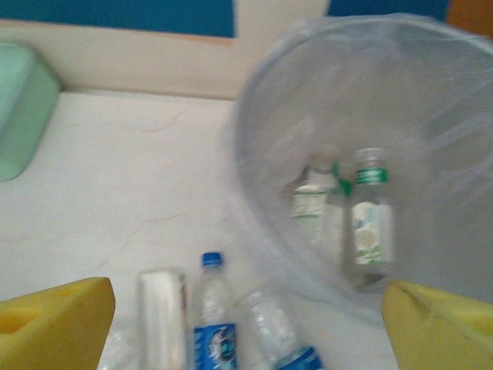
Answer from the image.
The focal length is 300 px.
To avoid a collision with the bottle at x=372, y=256, should the gripper sidestep left or right?
=> Left
right or left: gripper position relative to the green-and-white label at x=368, y=175 in the photo?
=> Left
To reach the green-and-white label at x=368, y=175 in this image, which way should the bottle at x=372, y=256 go vertically?
=> Up
